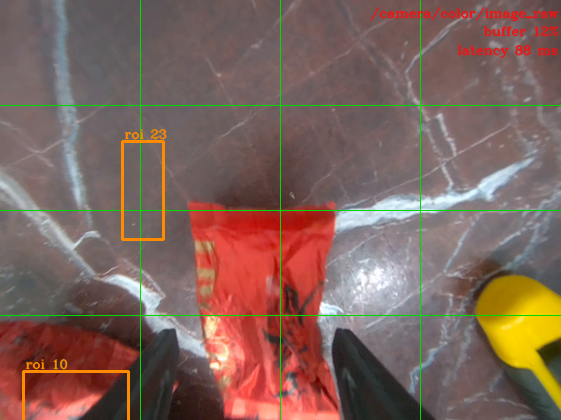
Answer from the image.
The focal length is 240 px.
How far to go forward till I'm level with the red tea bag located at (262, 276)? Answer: 7 mm
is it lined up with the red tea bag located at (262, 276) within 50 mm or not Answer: yes
